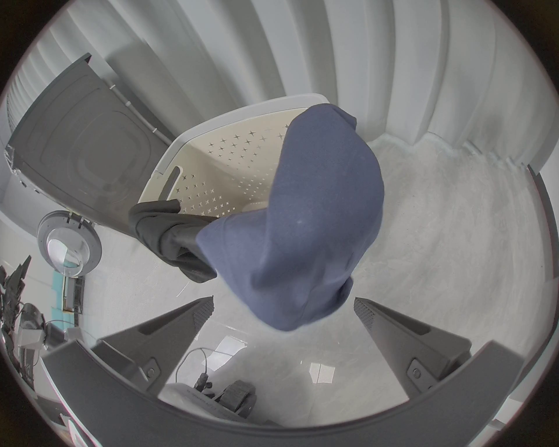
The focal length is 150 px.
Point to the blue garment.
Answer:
[315,220]

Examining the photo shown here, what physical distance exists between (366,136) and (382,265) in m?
0.493

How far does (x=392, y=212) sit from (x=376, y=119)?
0.353 metres

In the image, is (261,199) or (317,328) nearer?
(317,328)

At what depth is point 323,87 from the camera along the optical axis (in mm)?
383

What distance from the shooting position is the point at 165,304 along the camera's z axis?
21.92 inches

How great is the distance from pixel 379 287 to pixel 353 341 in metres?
0.168

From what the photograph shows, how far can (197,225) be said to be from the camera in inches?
9.48

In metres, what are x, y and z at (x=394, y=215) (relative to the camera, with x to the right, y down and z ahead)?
(0.370, -0.026, 0.424)

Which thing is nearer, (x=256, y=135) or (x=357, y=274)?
(x=256, y=135)

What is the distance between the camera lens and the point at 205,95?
1.395ft

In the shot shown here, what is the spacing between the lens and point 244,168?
0.414 meters

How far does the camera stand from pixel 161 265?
2.136 feet

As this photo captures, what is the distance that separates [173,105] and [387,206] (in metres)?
0.941

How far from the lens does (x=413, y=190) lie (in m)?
0.430

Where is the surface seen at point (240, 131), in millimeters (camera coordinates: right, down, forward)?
(-88, -202, 299)

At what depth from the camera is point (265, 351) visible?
1.248 ft
